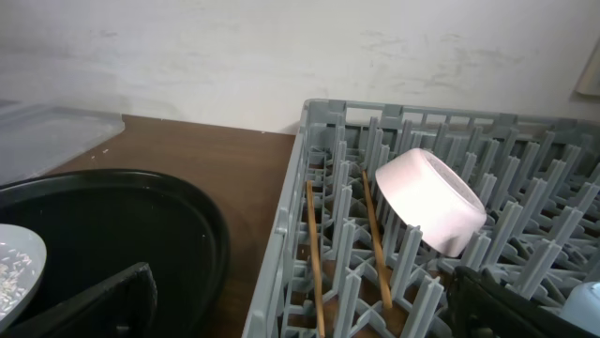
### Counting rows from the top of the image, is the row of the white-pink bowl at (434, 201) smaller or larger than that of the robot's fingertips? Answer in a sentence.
The row number is smaller for the white-pink bowl at (434, 201).

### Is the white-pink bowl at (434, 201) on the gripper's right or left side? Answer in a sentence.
With respect to the fingers, the white-pink bowl at (434, 201) is located on the right.

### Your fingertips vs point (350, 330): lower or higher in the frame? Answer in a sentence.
In the frame, the fingertips appear higher than point (350, 330).

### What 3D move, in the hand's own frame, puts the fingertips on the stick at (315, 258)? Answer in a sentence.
Go 1.7 cm to the right, 13.9 cm down and 16.9 cm forward.

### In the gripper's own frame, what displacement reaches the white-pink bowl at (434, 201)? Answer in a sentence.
You'd move 12.4 cm to the right, 7.1 cm down and 16.8 cm forward.

